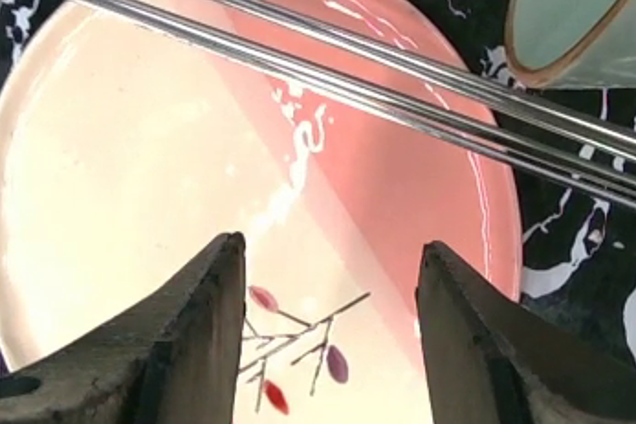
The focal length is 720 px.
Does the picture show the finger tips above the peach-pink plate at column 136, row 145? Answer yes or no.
no

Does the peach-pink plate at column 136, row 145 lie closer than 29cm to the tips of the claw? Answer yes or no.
yes

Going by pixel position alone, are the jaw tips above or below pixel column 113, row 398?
above

